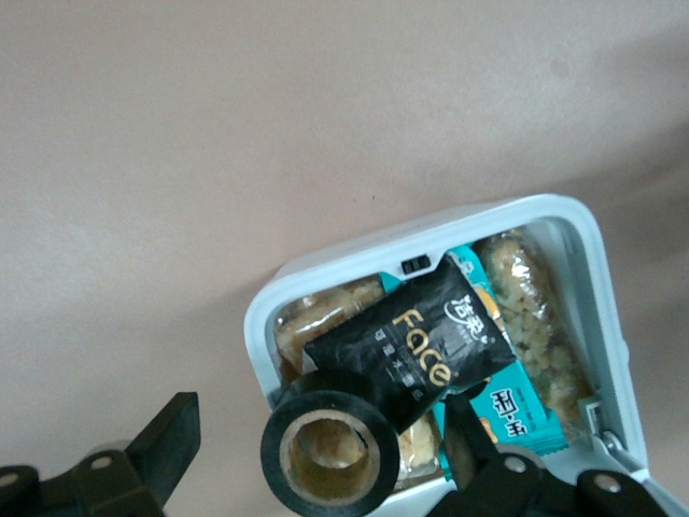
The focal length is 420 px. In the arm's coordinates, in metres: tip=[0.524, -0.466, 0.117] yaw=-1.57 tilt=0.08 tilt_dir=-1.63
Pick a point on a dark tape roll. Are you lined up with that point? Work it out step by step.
Dark tape roll: pixel (312, 489)
Where the gripper would land: (321, 420)
Offset right in the picture: about -0.004 m
Offset up in the picture: about -0.020 m
Picture right, in the arm's axes = (cos(yaw), sin(yaw)) = (cos(-1.57), sin(-1.57)) = (0.001, -1.000)
Picture up, in the arm's axes = (-sin(yaw), cos(yaw)) = (1.000, 0.001)
Move = offset right * picture right + offset up * picture up = -0.004 * (0.001, -1.000) + (-0.020) * (1.000, 0.001) = (-0.020, 0.004) m
New position = tip + move = (0.524, -0.466) + (-0.020, 0.004) = (0.504, -0.462) m
Length of the move = sqrt((-0.020)^2 + 0.004^2) = 0.02040 m
Lined up (within 0.02 m)? 0.02040 >= 0.02, so no
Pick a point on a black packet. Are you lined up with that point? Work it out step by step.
Black packet: pixel (429, 338)
Where the gripper would land: (321, 420)
Offset right in the picture: about 0.045 m
Offset up in the picture: about 0.030 m
Picture right, in the arm's axes = (cos(yaw), sin(yaw)) = (cos(-1.57), sin(-1.57)) = (0.001, -1.000)
Picture up, in the arm's axes = (-sin(yaw), cos(yaw)) = (1.000, 0.001)
Move = offset right * picture right + offset up * picture up = 0.045 * (0.001, -1.000) + 0.030 * (1.000, 0.001) = (0.030, -0.045) m
New position = tip + move = (0.524, -0.466) + (0.030, -0.045) = (0.554, -0.511) m
Length of the move = sqrt(0.030^2 + (-0.045)^2) = 0.054 m
Lined up (within 0.02 m)? 0.054 >= 0.02, so no
